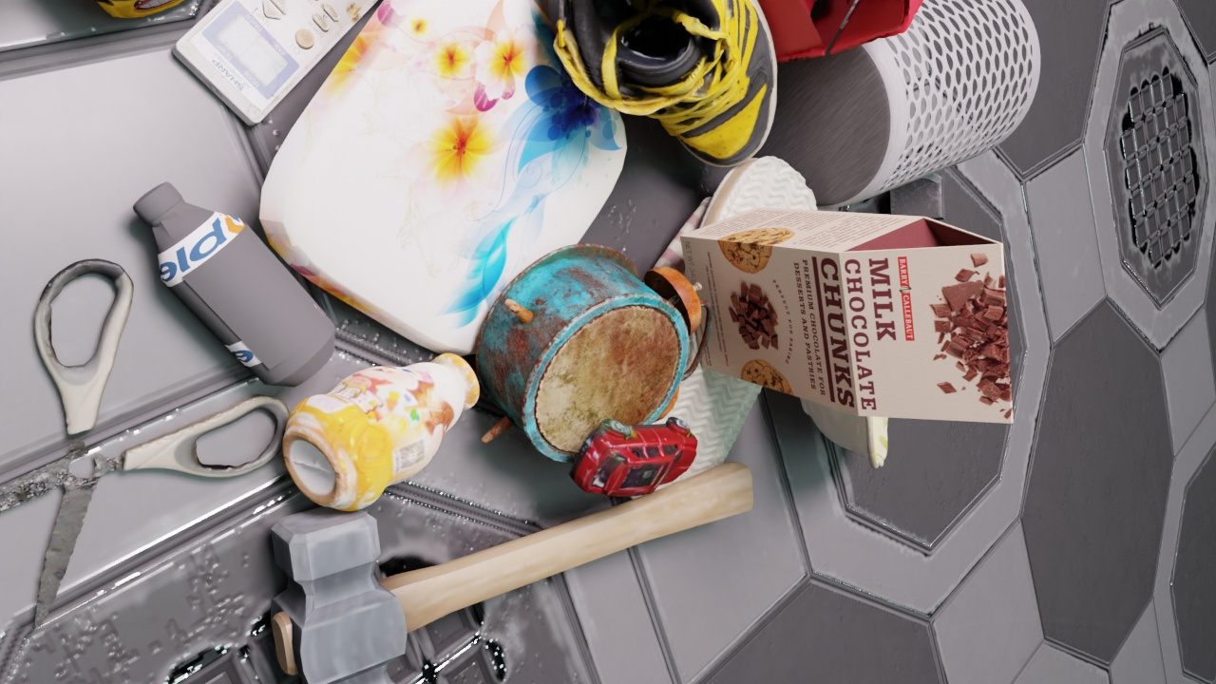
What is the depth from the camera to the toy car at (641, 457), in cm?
51.9
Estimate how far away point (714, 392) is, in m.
0.600
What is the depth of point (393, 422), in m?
0.434
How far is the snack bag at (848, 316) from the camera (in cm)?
51.1
